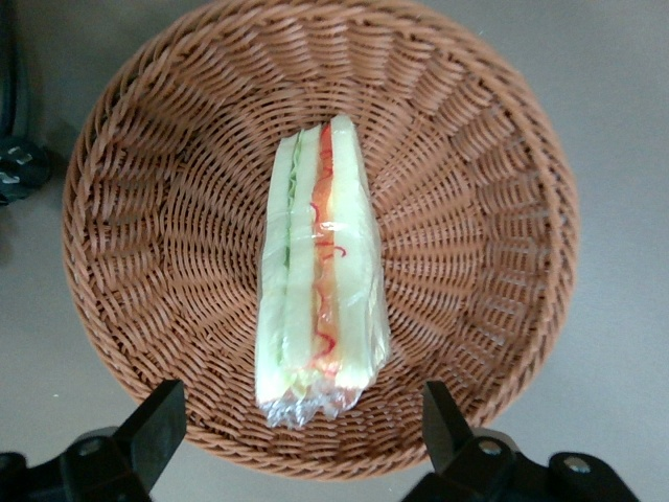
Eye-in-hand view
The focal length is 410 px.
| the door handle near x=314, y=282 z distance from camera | No door handle visible |
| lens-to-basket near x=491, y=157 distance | 9.2 in |
